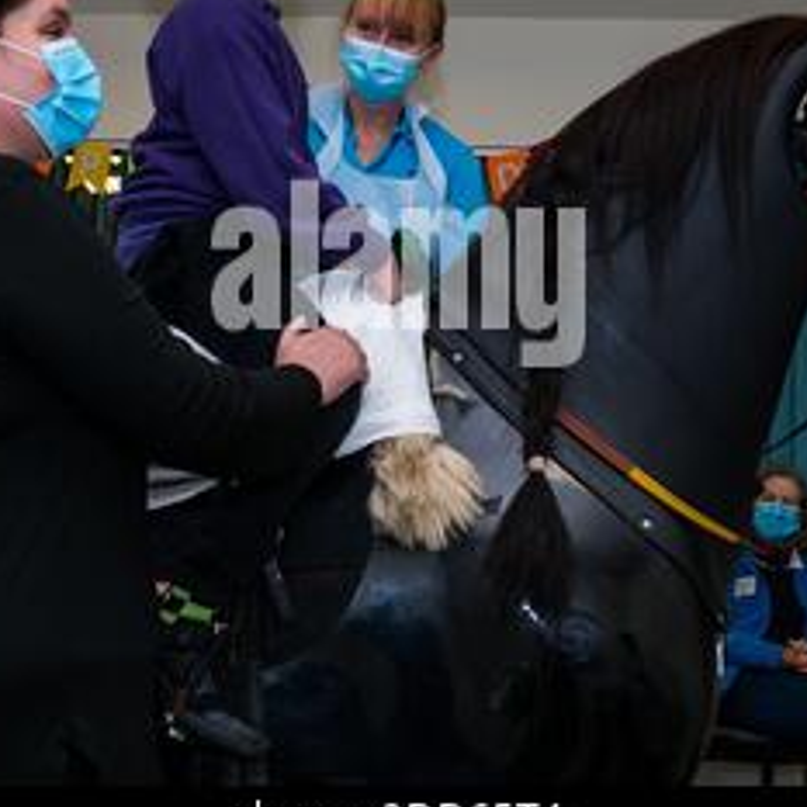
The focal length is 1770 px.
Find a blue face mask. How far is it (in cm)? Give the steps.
Position in the image: (64, 95)
Edges: (43, 46), (77, 143)
Size in the image = sqrt((77 - 43)**2 + (143 - 46)**2) = 103 px
Real size ~ 13.5 cm
Depth = focal length * real size / size in the image = 1770 * 13.5 / 103 = 232.0 cm
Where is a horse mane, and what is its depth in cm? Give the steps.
Position in the image: (632, 195)
Edges: (493, 590), (708, 36)
Size in the image = sqrt((708 - 493)**2 + (590 - 36)**2) = 594 px
Real size ~ 86.1 cm
Depth = focal length * real size / size in the image = 1770 * 86.1 / 594 = 256.6 cm
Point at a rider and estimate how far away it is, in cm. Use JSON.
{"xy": [226, 147], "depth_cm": 248.9}
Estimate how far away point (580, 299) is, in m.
2.519
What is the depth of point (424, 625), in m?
2.386
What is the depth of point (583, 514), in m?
2.415
